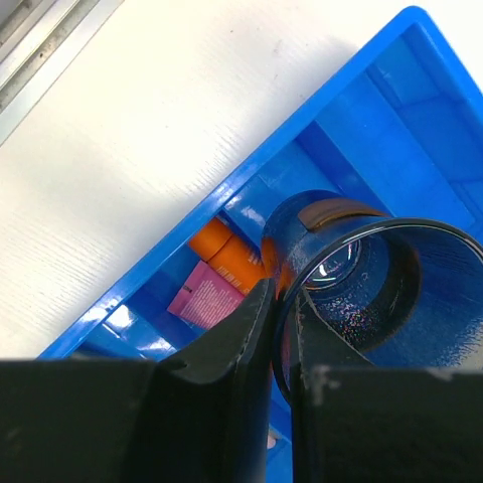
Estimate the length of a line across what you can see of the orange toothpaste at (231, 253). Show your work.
Real size: about 2.9 cm
Endpoints: (216, 271), (243, 240)
Apparent size = sqrt((243 - 216)^2 + (271 - 240)^2) = 41 px
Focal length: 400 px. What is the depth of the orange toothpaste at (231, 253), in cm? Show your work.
Depth = focal length * real size / apparent size = 400 * 2.9 / 41 = 28.3 cm
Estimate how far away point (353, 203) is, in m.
0.171
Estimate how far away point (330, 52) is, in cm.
31.4
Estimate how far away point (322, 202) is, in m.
0.182
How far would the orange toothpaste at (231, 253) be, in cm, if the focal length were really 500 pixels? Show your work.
Depth = focal length * real size / apparent size = 500 * 2.9 / 41 = 35.4 cm
